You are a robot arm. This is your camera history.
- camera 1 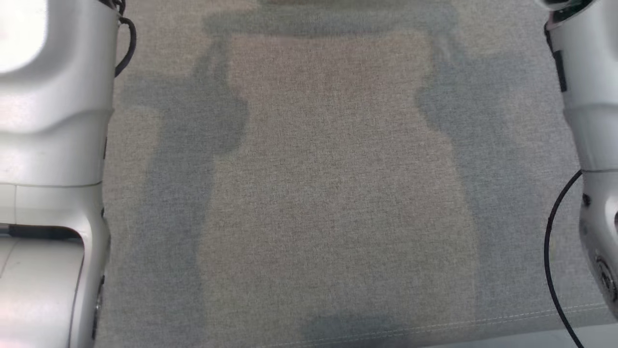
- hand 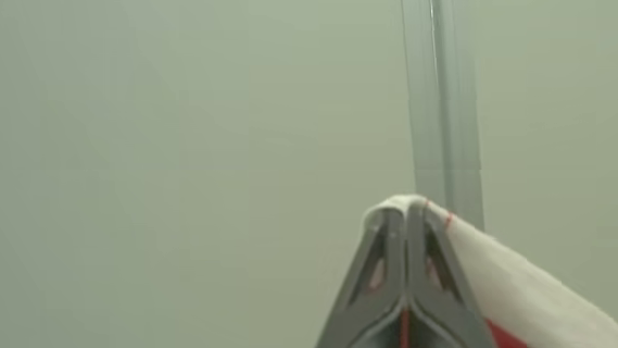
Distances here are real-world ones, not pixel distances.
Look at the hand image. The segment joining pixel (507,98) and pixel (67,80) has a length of 39.6 centimetres.
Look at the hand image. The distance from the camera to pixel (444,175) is 50.3 centimetres.
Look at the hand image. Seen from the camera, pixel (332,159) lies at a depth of 48.6 centimetres.
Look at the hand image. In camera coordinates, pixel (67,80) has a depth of 45.9 centimetres.
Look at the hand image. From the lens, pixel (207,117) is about 47.3 centimetres away.
